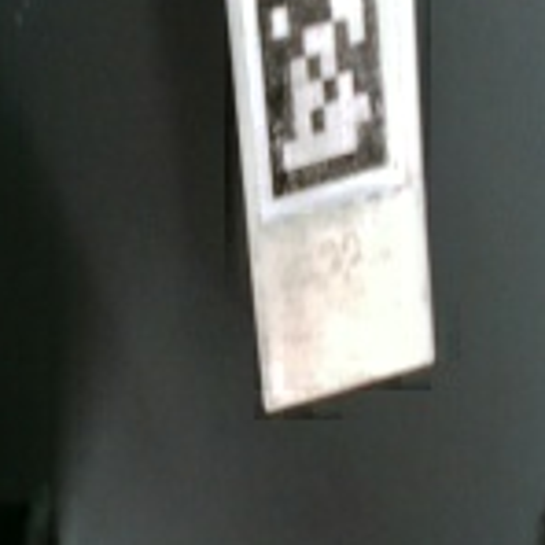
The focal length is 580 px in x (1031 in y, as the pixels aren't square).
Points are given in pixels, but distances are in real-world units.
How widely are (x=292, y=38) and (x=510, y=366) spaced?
0.076 metres

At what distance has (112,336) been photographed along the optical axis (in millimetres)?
130

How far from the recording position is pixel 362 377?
103mm

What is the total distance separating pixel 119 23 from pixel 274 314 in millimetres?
51

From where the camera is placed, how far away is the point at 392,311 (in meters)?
0.102

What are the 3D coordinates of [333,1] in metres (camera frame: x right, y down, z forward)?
(0.010, -0.025, 0.095)

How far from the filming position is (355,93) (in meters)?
0.097

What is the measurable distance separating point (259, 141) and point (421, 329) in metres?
0.034

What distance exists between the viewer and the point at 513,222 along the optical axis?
13.4 cm

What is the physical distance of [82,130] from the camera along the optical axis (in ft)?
0.406

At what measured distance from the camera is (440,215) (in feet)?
0.435

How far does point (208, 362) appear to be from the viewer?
133 millimetres

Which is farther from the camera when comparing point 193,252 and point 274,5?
point 193,252

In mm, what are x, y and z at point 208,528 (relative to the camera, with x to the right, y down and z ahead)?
(-15, 34, 138)

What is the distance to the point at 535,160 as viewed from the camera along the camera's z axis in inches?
5.22

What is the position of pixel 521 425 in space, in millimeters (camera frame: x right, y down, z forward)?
(59, 20, 140)

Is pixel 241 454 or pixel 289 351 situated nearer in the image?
pixel 289 351

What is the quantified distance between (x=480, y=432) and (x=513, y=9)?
55 millimetres

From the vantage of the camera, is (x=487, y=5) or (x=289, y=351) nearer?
(x=289, y=351)

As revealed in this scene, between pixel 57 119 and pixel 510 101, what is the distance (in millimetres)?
99

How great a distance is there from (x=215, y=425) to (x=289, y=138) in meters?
0.052
